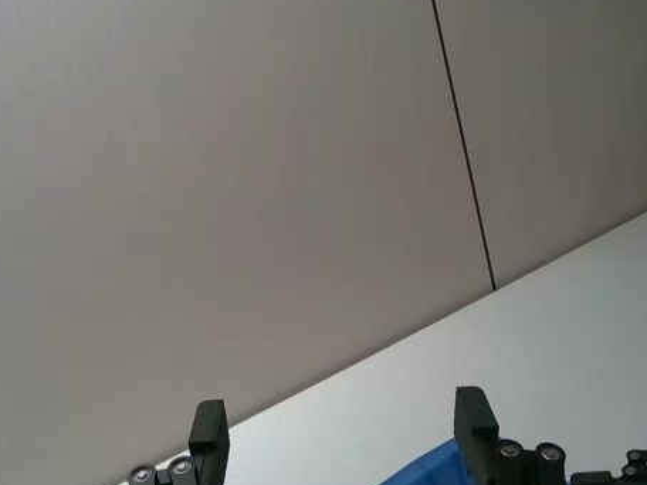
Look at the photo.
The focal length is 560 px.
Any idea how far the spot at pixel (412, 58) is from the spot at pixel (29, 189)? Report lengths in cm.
38.5 cm
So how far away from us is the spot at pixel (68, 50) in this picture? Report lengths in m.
0.444 m
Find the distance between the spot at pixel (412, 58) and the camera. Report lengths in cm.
57.5 cm
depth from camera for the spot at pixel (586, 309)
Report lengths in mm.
600 mm
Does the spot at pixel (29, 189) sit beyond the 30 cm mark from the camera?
yes
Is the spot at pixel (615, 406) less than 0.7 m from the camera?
yes
